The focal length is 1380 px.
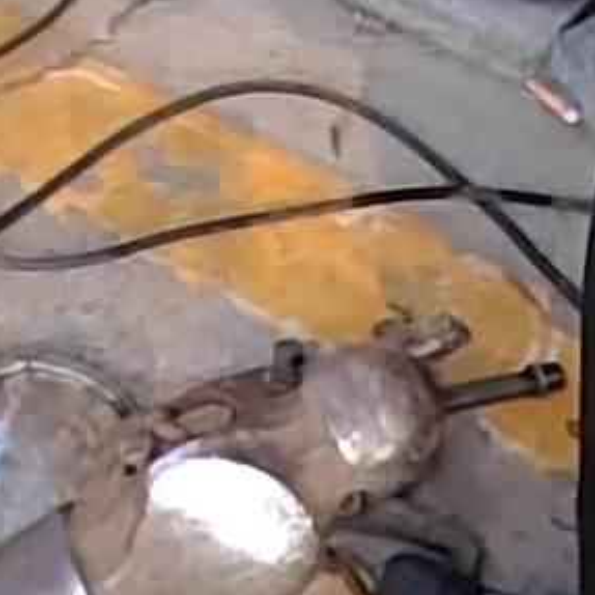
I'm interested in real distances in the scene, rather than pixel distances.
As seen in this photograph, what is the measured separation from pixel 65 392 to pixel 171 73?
10.13 inches

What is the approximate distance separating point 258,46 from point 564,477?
36.3 cm

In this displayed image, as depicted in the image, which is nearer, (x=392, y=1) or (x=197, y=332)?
(x=197, y=332)

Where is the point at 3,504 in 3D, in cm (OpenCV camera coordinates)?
(-15.7, 11.0, 73.9)

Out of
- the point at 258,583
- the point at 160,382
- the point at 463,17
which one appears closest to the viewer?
the point at 258,583

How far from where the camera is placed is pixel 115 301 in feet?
2.689

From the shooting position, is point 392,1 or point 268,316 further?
point 392,1

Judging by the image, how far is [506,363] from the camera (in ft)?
2.698

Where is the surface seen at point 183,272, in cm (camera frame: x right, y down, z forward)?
(-6.9, -1.5, 83.2)

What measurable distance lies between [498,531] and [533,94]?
31.9 centimetres

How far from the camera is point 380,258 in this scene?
0.850 meters

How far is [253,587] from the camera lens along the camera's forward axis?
29.2cm

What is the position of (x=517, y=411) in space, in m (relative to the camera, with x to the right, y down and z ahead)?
(0.122, 0.063, 0.789)

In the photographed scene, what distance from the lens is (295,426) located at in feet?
0.958

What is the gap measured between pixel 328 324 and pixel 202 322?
0.075m

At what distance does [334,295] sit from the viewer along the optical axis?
2.741ft

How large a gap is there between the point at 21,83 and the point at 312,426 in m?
0.660

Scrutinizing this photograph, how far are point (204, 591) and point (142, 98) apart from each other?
650mm

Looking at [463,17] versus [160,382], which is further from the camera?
[463,17]

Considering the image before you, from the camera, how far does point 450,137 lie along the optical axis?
0.920m

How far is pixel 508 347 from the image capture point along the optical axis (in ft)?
2.720

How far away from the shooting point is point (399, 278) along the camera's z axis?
847mm

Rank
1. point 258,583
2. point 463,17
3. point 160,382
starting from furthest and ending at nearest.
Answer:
point 463,17 → point 160,382 → point 258,583
